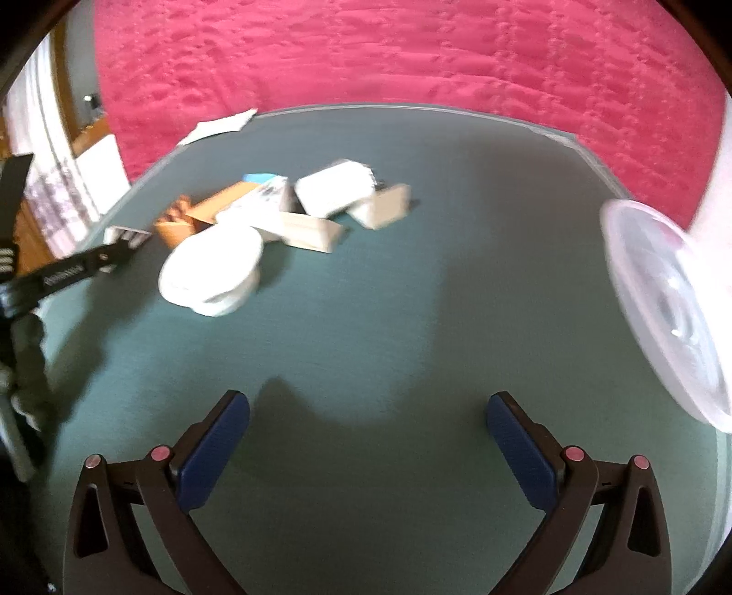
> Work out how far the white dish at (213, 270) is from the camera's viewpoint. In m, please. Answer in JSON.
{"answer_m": 0.144}
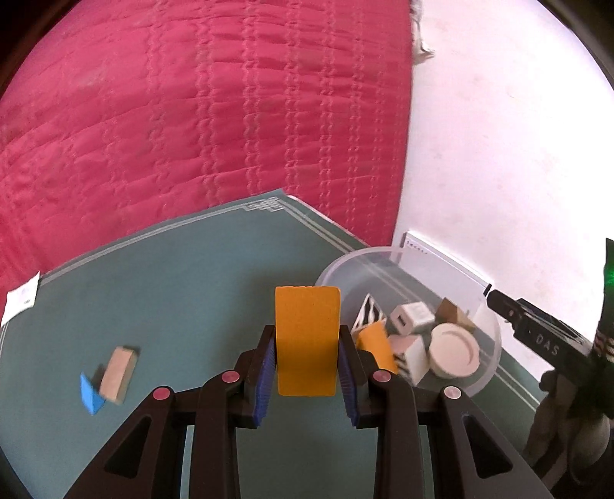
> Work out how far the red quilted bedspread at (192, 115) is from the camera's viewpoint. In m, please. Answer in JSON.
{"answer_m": 0.351}
